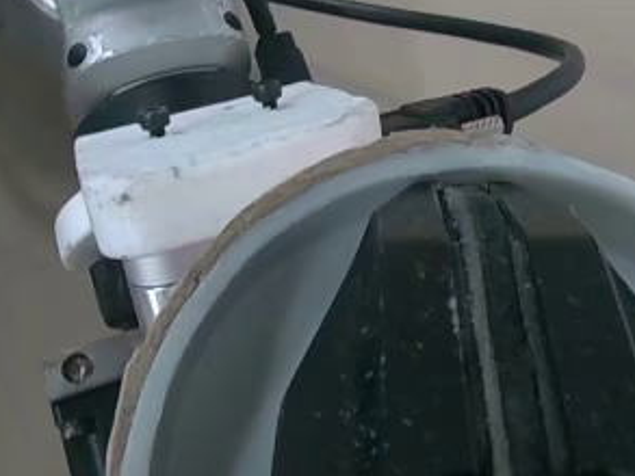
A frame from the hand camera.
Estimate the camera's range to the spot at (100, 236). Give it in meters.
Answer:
0.136 m
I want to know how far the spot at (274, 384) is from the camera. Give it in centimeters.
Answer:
9.5 cm
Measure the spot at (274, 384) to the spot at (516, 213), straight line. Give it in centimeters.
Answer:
3.4 cm
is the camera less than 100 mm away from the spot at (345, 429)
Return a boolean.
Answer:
True
